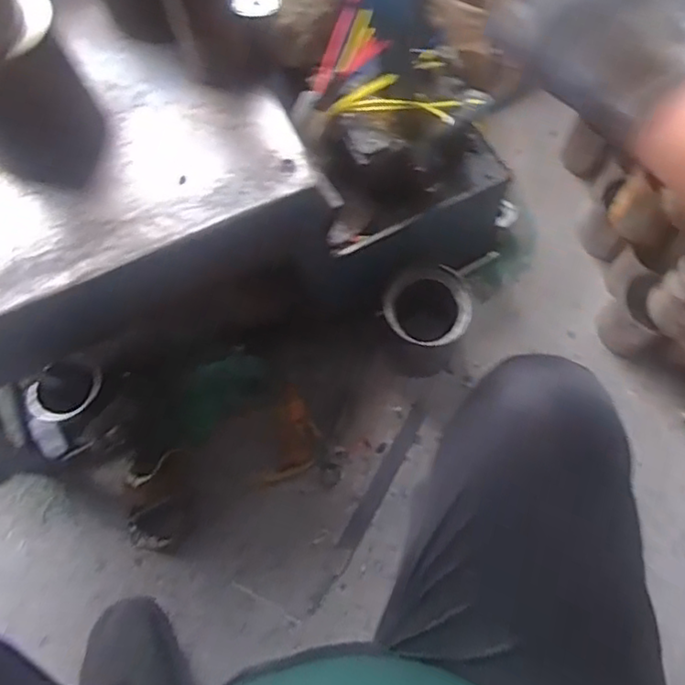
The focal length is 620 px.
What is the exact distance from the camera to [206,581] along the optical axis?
939mm

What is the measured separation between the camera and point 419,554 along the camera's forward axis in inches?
21.74

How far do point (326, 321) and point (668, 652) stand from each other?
0.640m

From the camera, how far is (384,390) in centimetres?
98.2

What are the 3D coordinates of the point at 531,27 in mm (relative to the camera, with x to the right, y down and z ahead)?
(96, -159, 276)

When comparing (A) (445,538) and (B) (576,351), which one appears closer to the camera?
(A) (445,538)

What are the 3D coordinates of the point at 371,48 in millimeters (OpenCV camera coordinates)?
(35, -359, 690)

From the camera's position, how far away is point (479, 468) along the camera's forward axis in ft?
1.737

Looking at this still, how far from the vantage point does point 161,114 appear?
0.644m

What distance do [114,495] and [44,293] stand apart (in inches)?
17.49

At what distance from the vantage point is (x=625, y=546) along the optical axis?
51.8 cm

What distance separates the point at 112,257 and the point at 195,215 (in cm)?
8.2

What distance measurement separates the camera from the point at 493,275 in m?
1.035

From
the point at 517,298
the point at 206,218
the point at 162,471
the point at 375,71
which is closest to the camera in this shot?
the point at 206,218

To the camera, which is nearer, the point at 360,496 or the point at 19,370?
the point at 19,370

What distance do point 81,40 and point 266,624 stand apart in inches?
29.57

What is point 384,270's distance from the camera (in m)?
0.954

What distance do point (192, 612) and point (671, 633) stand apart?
0.638 m

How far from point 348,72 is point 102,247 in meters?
0.344

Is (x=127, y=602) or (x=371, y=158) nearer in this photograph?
(x=371, y=158)

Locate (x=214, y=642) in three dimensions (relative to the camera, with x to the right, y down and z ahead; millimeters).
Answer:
(-149, 355, 911)

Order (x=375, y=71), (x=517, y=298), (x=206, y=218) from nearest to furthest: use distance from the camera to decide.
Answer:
1. (x=206, y=218)
2. (x=375, y=71)
3. (x=517, y=298)

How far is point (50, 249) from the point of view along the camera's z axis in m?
0.601
